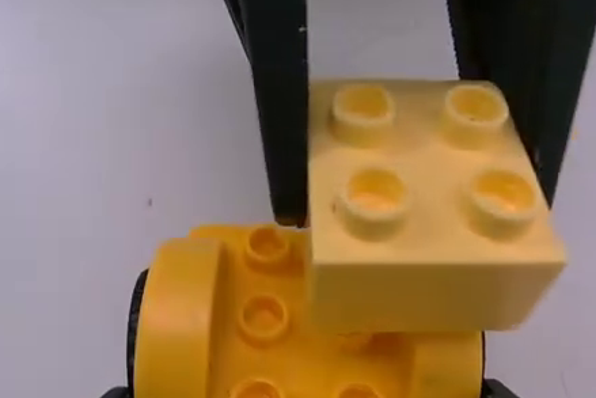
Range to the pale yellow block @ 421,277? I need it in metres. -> Approx. 0.069 metres
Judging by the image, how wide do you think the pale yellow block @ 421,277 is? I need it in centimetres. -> Approx. 3.2 centimetres
